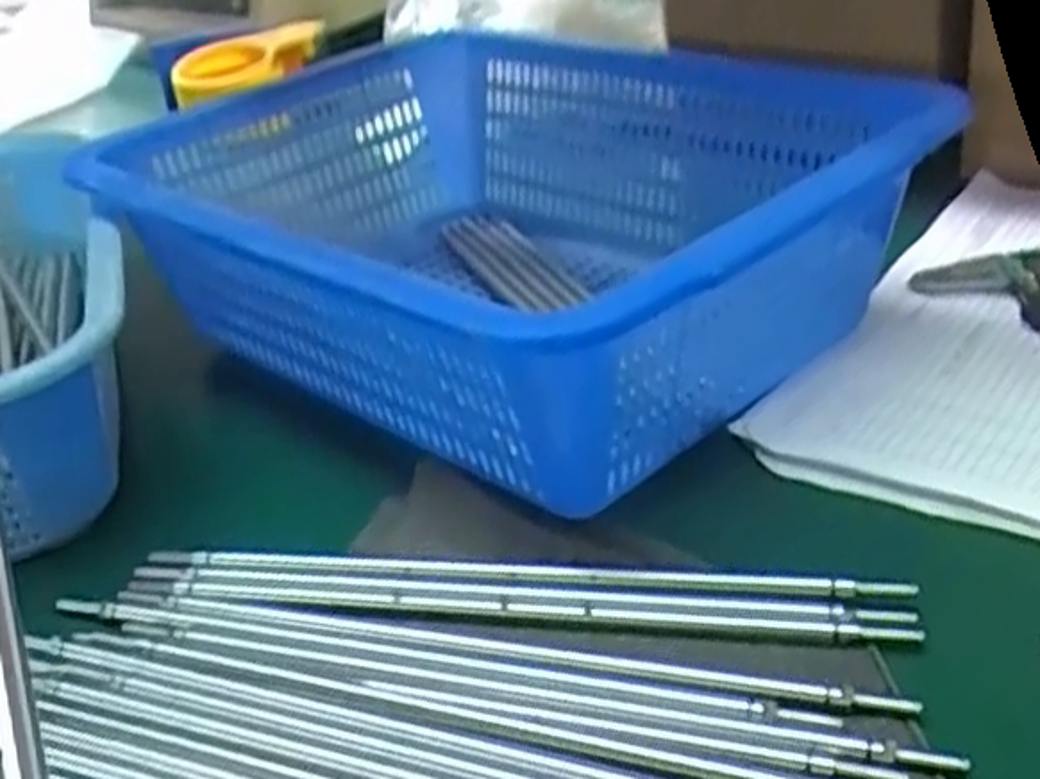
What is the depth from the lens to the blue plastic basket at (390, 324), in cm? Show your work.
Opposite edges: (67, 181), (885, 261)
True size across the view ≈ 39.6 cm
Apparent size = √((885 - 67)² + (261 - 181)²) = 822 px
Focal length ≈ 1180 px
Depth = focal length · true size / apparent size = 1180 · 39.6 / 822 = 56.8 cm
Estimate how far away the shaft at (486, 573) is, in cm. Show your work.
Opposite edges: (146, 558), (917, 592)
True size across the view ≈ 27.7 cm
Apparent size = √((917 - 146)² + (592 - 558)²) = 772 px
Depth = focal length · true size / apparent size = 1180 · 27.7 / 772 = 42.3 cm
